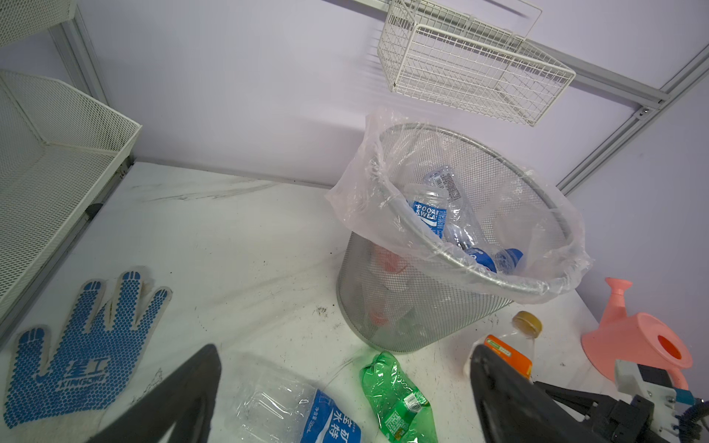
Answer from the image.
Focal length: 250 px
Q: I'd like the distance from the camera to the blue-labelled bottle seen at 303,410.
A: 13.4 in.
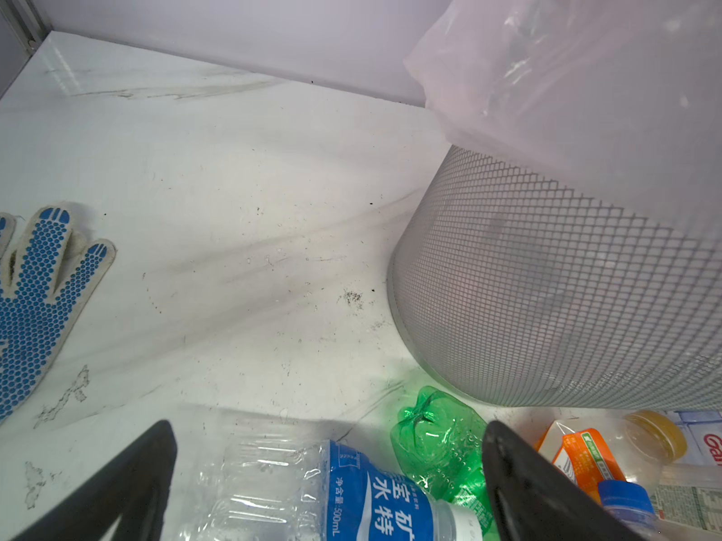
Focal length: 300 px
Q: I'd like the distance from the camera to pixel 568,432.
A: 11.8 in.
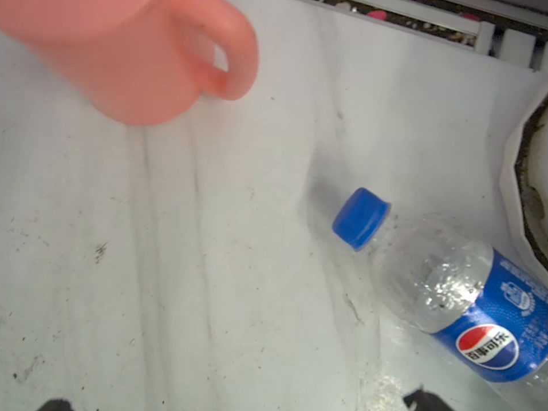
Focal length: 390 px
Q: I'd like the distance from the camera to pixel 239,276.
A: 9.9 in.
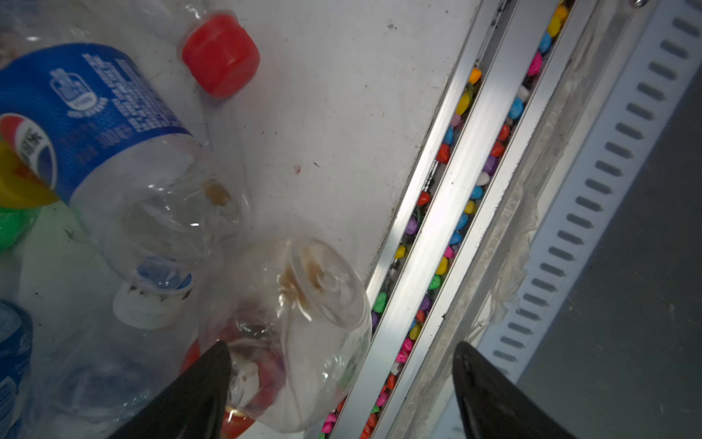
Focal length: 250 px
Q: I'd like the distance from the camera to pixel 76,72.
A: 3.6 in.
